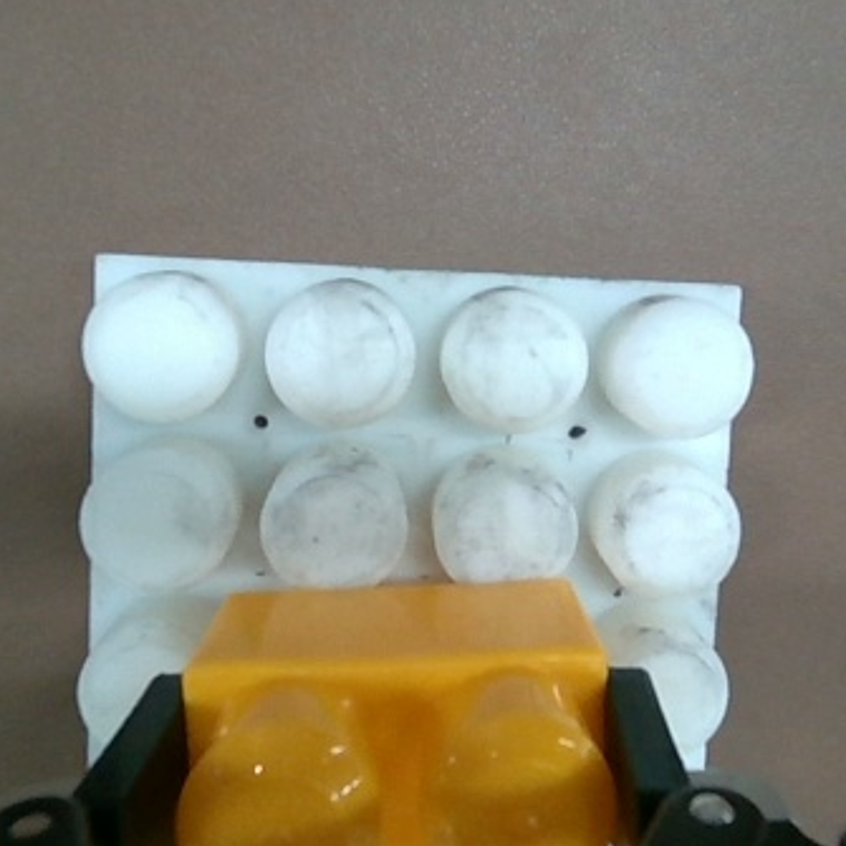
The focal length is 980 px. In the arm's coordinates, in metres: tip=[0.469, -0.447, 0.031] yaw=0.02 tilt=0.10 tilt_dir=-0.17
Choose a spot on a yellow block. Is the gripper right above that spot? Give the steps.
Yellow block: at (400, 748)
Where the gripper would land: (403, 714)
Error right in the image ≈ -0.001 m
Error up in the image ≈ 0.004 m
Image right, in the arm's axes = (cos(yaw), sin(yaw)) = (cos(0.02), sin(0.02)) = (1.000, 0.020)
Image up, in the arm's axes = (-sin(yaw), cos(yaw)) = (-0.020, 1.000)
Move = error right × image right + error up × image up = -0.001 × (1.000, 0.020) + 0.004 × (-0.020, 1.000) = (-0.001, 0.004) m
Target = tip + move = (0.469, -0.447) + (-0.001, 0.004) = (0.468, -0.443) m
Length of the move = √((-0.001)² + 0.004²) = 0.004 m
Lined up (within 0.02 m)? 0.004 < 0.02, so yes
